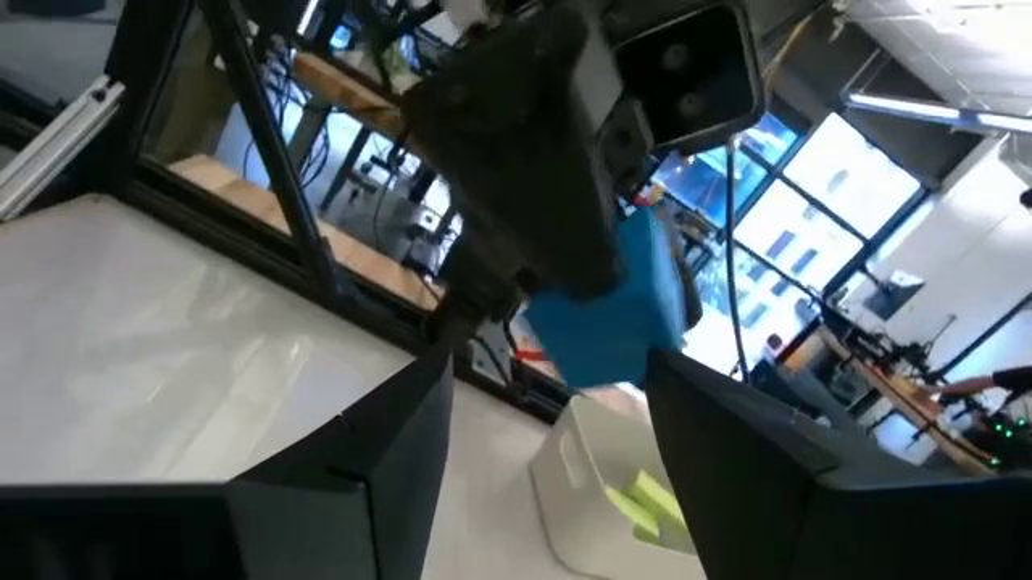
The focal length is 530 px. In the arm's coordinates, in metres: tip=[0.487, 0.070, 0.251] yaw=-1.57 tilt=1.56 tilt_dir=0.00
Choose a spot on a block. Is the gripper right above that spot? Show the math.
Block: pixel (616, 303)
Spot straight below the gripper: (563, 374)
Error right in the image: about 0.001 m
Error up in the image: about 0.003 m
Image right, in the arm's axes = (cos(yaw), sin(yaw)) = (cos(-1.57), sin(-1.57)) = (0.001, -1.000)
Image up, in the arm's axes = (-sin(yaw), cos(yaw)) = (1.000, 0.001)
Move = error right * image right + error up * image up = 0.001 * (0.001, -1.000) + 0.003 * (1.000, 0.001) = (0.003, -0.001) m
Goal = tip + move = (0.487, 0.070) + (0.003, -0.001) = (0.490, 0.069) m
Length of the move = sqrt(0.003^2 + (-0.001)^2) = 0.003 m
Lined up (within 0.02 m)? 0.003 < 0.02, so yes
